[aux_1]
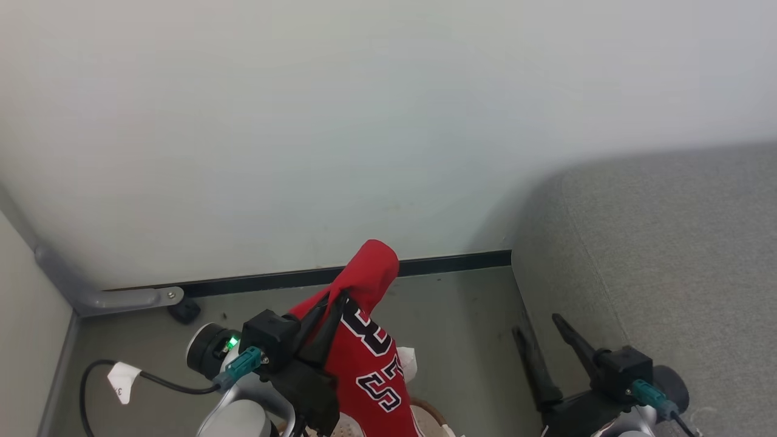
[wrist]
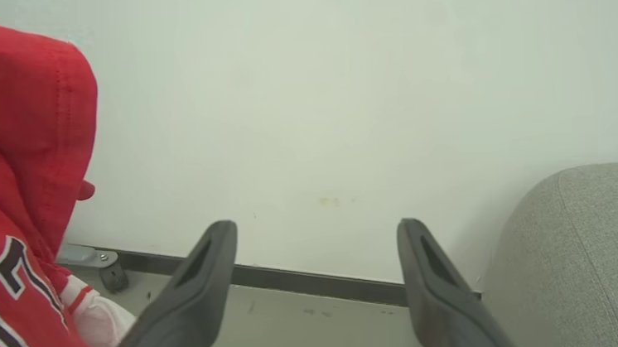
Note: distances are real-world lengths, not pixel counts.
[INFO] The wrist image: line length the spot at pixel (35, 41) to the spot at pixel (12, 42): 0.9 cm
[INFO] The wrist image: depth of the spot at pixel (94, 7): 58.5 cm
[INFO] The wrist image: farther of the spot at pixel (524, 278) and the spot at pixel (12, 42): the spot at pixel (524, 278)
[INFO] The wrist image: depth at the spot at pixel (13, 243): 18.2 cm
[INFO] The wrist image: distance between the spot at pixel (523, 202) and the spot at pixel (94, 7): 61.8 cm
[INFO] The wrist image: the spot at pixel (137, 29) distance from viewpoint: 58.2 cm
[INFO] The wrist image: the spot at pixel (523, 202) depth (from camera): 46.6 cm
